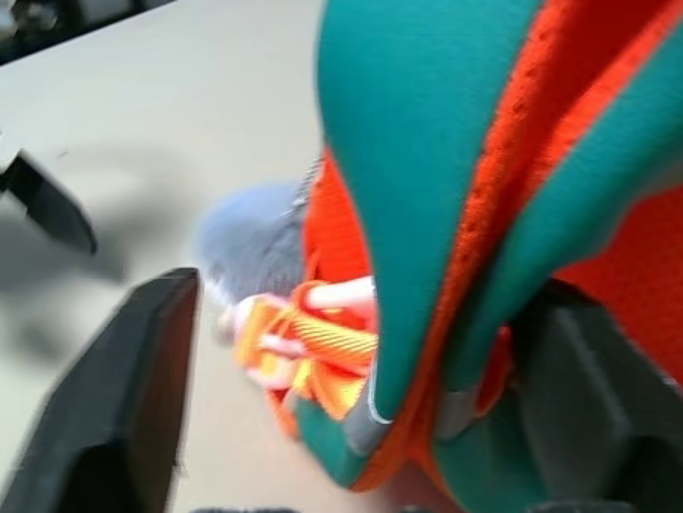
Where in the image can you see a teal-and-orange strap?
(477, 180)

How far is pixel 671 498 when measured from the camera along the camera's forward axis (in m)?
0.08

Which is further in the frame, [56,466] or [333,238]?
[333,238]

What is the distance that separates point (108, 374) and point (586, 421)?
0.238ft

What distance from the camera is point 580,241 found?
96mm

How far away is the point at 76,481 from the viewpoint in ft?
0.24

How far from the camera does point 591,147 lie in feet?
0.29

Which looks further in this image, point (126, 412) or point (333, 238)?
point (333, 238)

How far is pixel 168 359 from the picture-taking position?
0.331 feet

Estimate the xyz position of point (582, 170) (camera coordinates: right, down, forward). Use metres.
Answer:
(0.035, -0.013, 0.090)

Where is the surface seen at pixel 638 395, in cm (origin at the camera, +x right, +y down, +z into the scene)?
(4.2, 2.0, 8.8)

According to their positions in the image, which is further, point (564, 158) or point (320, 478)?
point (320, 478)

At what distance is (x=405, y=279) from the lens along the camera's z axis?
108 millimetres

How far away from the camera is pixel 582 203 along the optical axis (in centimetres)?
9.2

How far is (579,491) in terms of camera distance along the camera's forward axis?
9.4 cm

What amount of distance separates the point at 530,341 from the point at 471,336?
0.037ft

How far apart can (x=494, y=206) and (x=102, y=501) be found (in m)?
0.07

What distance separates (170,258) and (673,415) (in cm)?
31.0
